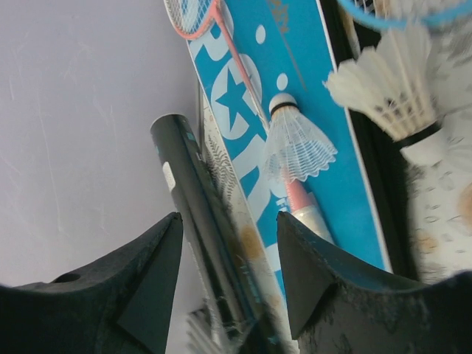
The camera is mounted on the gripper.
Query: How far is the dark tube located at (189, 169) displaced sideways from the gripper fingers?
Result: left by 0.060 metres
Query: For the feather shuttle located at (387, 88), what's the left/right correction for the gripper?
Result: right by 0.094 metres
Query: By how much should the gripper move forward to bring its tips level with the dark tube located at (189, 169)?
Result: 0.228 metres
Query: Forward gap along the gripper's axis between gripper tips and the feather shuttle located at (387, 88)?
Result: 0.081 metres
